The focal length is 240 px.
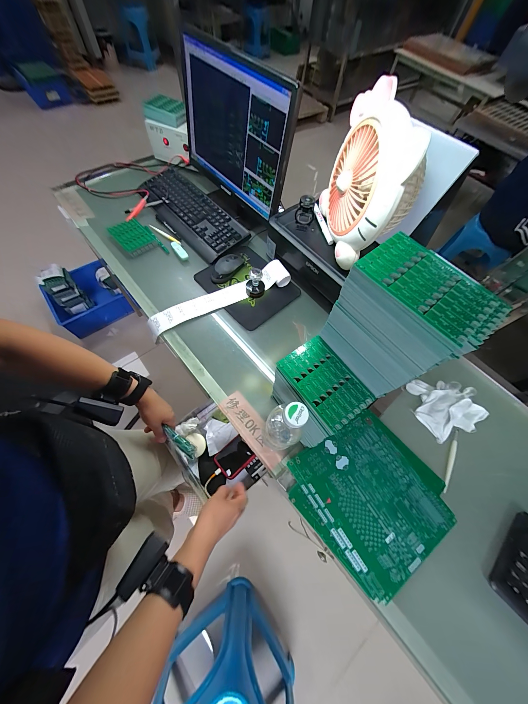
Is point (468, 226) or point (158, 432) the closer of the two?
point (158, 432)

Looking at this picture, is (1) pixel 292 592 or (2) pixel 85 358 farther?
(1) pixel 292 592

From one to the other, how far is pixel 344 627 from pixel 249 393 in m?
1.078

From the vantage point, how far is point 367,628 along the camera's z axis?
0.934 m

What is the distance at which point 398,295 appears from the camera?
0.237 m

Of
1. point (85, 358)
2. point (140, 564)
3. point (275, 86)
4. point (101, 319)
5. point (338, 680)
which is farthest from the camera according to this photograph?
point (101, 319)

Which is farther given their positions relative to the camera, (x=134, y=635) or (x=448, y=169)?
(x=448, y=169)

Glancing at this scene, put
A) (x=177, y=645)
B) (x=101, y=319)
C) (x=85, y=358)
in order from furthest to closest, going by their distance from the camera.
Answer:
(x=101, y=319) → (x=177, y=645) → (x=85, y=358)

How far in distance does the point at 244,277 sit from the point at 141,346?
1090mm

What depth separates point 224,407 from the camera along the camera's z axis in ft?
1.768

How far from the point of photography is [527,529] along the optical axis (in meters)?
0.453

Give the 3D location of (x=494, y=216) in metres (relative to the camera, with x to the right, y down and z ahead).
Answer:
(1.311, -0.769, 1.362)

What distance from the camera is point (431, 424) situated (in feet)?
1.767

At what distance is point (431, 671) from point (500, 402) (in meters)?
0.546

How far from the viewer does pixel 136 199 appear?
2.703ft

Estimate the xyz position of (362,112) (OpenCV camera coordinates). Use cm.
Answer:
(18.4, -44.7, 44.8)

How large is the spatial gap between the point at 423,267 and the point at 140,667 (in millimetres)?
517

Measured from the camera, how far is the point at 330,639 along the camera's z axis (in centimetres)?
94.0

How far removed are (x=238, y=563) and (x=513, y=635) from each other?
1038 millimetres

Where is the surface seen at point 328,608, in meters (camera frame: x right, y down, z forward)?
(0.262, 1.050, 0.983)

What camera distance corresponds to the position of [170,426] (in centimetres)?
51.6

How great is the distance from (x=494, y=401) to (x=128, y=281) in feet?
3.282

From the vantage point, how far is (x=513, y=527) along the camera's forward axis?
458 millimetres
